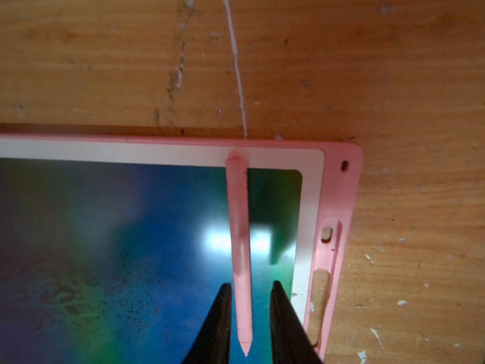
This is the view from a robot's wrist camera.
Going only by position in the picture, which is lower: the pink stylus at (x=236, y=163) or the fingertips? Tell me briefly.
In the picture, the fingertips appear lower than the pink stylus at (x=236, y=163).
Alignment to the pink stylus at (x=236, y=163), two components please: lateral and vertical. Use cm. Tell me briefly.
Roughly 0.8 centimetres to the left and 5.2 centimetres up.
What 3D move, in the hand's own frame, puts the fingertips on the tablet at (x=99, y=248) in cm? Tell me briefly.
9.0 centimetres to the left, 0.1 centimetres up and 2.6 centimetres forward from the fingertips.
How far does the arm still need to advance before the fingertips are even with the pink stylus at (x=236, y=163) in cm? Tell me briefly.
2.3 centimetres in the pointing direction.
